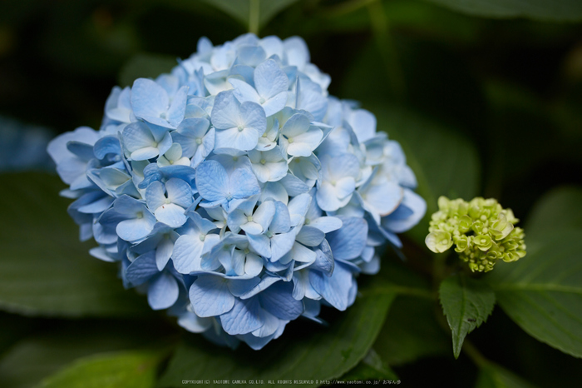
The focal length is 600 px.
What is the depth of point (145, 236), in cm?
23.0
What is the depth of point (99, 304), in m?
0.327
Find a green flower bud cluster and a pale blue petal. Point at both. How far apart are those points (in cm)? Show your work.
Green flower bud cluster: at (476, 232), depth ≈ 23.9 cm
Pale blue petal: at (333, 286), depth ≈ 24.5 cm
Difference in the image plane ≈ 6.1 cm
Depth difference = 24.5 − 23.9 = 0.6 cm
Distance = √(difference in the image plane² + depth difference²) = √(6.1² + 0.6²) = 6.1 cm
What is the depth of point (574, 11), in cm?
30.4
